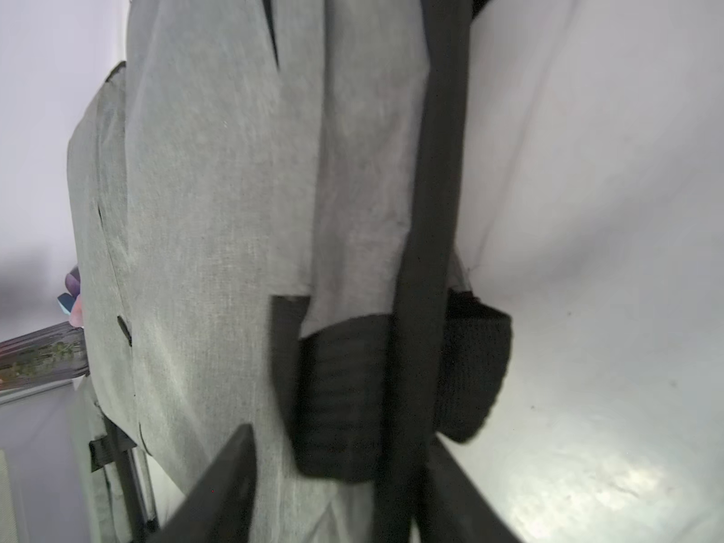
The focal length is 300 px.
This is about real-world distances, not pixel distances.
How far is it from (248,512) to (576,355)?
0.124 m

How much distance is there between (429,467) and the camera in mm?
78

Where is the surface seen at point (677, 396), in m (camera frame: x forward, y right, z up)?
(0.111, 0.101, -0.038)

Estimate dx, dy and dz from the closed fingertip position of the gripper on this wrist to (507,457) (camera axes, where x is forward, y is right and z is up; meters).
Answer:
(0.046, 0.072, -0.026)

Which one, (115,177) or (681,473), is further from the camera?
(115,177)

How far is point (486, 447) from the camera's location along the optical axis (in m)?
0.145

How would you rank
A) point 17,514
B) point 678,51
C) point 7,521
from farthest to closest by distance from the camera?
point 17,514 → point 7,521 → point 678,51

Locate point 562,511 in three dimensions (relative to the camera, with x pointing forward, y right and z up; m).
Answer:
(0.131, 0.078, -0.089)

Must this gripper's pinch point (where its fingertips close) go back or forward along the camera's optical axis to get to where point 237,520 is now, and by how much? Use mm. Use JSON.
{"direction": "back", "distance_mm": 20}

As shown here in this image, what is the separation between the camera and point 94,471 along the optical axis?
0.422 meters

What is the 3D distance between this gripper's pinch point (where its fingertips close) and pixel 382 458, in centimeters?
1.7

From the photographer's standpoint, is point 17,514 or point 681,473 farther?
point 17,514

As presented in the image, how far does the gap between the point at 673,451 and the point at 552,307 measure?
0.174 ft

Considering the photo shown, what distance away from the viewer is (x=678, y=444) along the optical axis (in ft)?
0.367

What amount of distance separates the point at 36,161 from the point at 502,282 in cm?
64.6

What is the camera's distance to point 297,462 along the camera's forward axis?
9.3cm

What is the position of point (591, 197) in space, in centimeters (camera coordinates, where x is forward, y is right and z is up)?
(11.7, 8.0, 2.5)

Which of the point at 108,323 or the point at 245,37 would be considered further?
the point at 108,323

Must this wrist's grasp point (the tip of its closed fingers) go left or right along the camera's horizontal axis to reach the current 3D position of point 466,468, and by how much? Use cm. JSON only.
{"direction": "right", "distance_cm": 5.8}

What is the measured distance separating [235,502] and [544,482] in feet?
0.409

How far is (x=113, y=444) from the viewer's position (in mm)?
414

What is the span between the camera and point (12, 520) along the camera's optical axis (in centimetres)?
48.9

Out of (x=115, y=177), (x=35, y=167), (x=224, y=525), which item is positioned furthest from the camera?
(x=35, y=167)

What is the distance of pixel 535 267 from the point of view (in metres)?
0.128

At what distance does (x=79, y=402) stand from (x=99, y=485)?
14.6 cm

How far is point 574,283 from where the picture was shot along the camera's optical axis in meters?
0.122

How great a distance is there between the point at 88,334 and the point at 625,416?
1.625ft
